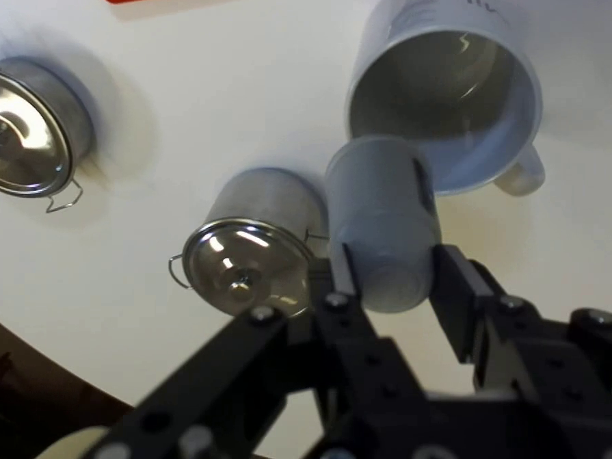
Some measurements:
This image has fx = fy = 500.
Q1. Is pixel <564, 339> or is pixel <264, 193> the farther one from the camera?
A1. Pixel <264, 193>

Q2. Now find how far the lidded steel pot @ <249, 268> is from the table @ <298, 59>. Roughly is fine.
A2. About 0.14 m

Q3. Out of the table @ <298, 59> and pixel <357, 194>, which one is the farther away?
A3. The table @ <298, 59>

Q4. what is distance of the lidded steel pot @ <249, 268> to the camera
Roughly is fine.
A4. About 0.32 m

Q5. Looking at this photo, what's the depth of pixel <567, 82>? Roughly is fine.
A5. About 0.30 m

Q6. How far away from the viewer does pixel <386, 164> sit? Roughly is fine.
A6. About 0.19 m

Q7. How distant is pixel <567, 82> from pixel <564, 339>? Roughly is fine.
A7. About 0.23 m

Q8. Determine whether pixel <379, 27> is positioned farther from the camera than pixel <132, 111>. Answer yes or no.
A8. No

